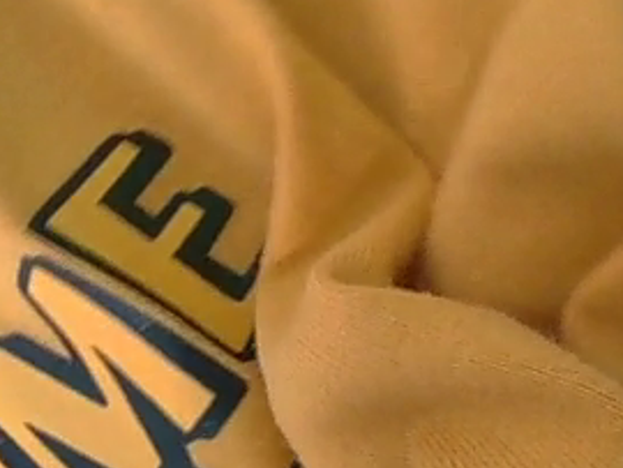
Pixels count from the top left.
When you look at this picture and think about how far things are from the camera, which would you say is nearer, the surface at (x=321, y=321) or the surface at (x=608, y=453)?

The surface at (x=608, y=453).

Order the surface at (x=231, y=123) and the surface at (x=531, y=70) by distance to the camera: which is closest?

The surface at (x=531, y=70).

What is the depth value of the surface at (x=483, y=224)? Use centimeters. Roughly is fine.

Around 10 cm.

